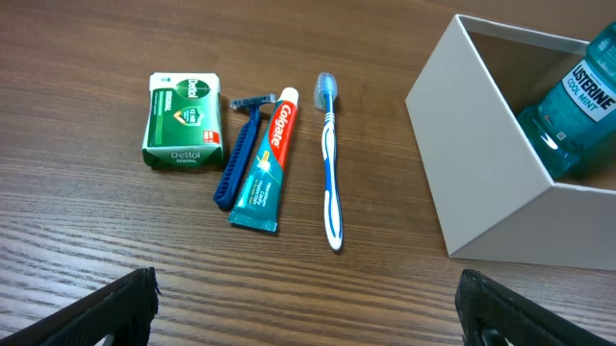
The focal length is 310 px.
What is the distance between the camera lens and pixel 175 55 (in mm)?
327

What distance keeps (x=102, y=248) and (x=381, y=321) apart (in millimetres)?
189

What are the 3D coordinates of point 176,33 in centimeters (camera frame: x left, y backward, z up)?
(14.9, -35.0, 15.9)

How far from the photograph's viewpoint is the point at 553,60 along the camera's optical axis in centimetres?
28.4

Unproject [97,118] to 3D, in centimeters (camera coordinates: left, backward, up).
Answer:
(17.7, -25.9, 4.6)

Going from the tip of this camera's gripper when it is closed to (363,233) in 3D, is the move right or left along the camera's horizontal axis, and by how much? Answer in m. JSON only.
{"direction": "right", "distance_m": 0.043}

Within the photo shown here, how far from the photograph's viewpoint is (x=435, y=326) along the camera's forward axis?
21.4 centimetres

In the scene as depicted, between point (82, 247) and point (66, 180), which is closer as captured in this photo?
point (82, 247)

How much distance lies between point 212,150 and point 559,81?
308mm

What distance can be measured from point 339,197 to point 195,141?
0.117 metres

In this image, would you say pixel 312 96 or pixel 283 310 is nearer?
pixel 283 310

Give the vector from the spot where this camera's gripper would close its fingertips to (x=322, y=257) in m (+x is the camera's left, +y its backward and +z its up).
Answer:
(-0.011, -0.132, -0.027)

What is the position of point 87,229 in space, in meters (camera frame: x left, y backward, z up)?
(0.147, -0.205, -0.037)

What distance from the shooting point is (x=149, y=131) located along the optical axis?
0.757 feet

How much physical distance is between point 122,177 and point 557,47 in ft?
1.247

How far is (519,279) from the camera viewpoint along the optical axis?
0.248m

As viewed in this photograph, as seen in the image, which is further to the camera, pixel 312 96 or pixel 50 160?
pixel 312 96

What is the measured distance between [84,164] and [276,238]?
155 mm

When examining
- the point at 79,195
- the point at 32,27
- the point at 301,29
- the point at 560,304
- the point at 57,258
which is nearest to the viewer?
the point at 57,258

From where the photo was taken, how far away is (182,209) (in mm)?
227

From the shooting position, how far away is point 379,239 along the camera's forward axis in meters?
0.244

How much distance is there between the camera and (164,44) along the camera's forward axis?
0.333 metres

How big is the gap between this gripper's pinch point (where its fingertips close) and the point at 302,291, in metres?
0.123

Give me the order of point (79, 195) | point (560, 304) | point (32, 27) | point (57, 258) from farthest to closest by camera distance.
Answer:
point (32, 27) > point (560, 304) > point (79, 195) > point (57, 258)

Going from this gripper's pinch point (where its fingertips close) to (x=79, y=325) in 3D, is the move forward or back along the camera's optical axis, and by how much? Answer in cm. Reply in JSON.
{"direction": "back", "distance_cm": 3.1}

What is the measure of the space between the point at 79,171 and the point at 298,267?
0.577 feet

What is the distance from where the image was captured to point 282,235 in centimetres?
23.0
